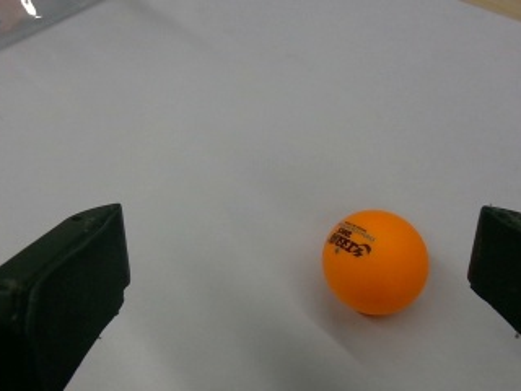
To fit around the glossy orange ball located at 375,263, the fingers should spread 37 millimetres.
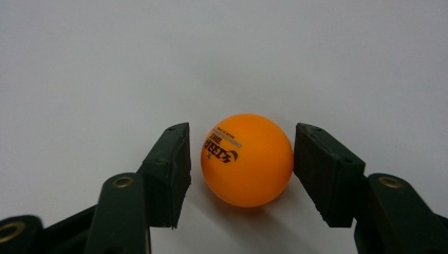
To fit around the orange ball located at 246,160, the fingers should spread 34 millimetres.
